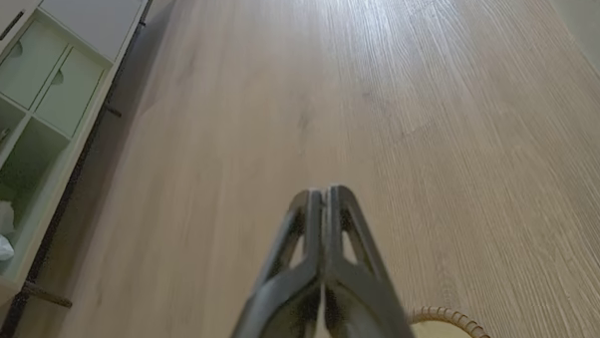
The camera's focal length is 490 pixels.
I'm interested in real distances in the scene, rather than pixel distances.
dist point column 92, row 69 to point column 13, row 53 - 10.5 in.
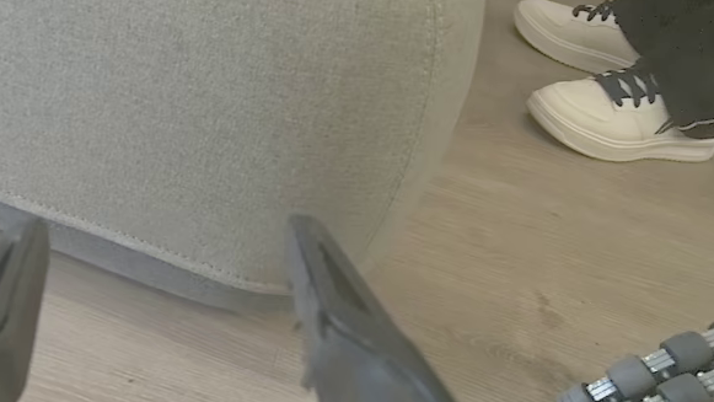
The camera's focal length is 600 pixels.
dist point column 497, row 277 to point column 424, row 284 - 3.3 in.
